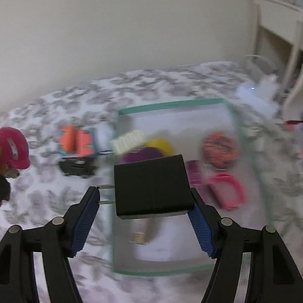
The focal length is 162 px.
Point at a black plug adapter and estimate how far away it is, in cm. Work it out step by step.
Position in the image: (152, 188)
Endpoints: (115, 194), (189, 183)
Span in the image = √((189 − 115)² + (194 − 183)²) = 75 px
Actual span ≈ 4.9 cm
Distance = focal length × actual span ÷ span in the image = 162 × 4.9 ÷ 75 = 10.6 cm
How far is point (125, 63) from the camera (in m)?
0.47
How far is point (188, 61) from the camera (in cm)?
46.5
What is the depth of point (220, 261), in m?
0.05
